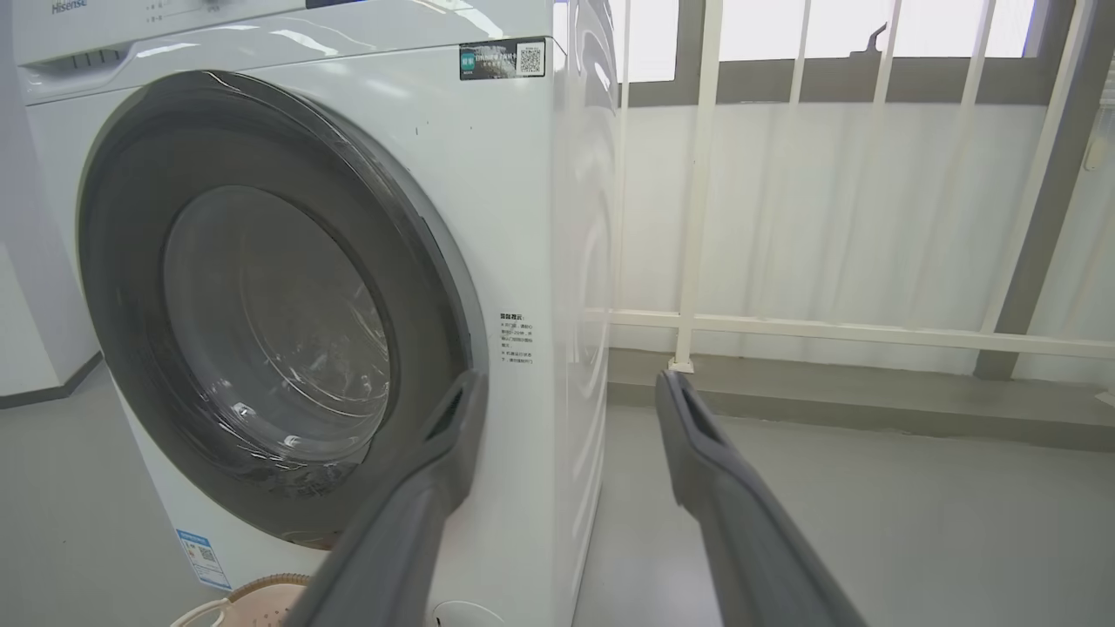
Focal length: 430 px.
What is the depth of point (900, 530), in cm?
74.0
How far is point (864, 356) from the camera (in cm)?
119.2
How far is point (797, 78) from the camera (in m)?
0.96
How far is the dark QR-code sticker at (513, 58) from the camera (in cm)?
31.9
